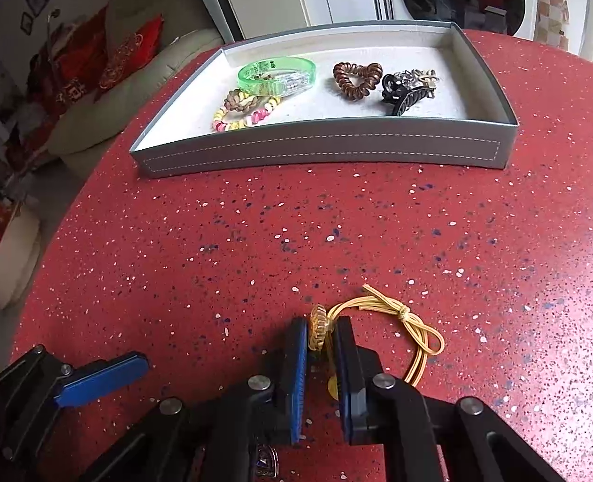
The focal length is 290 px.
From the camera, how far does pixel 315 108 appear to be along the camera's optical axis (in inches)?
8.67

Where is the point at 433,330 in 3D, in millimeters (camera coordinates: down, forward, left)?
(40, 115, -61)

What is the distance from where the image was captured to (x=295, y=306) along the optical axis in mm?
141

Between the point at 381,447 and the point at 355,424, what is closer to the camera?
the point at 355,424

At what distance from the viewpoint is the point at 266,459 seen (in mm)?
100

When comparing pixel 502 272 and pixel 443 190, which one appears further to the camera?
pixel 443 190

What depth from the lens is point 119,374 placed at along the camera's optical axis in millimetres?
120

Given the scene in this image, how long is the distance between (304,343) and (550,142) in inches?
8.89

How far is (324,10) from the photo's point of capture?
908 millimetres

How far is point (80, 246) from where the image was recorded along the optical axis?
24.1cm

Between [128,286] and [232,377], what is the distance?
112 millimetres

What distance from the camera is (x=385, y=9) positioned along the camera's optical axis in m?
0.752

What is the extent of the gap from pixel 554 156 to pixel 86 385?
12.79 inches

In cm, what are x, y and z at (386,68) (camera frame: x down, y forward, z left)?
(-17.1, 23.7, -8.4)

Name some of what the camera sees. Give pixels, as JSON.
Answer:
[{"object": "yellow cord bracelet", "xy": [375, 326]}]

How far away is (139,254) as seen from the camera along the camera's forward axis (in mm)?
197

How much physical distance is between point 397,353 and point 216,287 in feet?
0.342

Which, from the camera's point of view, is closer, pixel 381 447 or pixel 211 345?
pixel 381 447
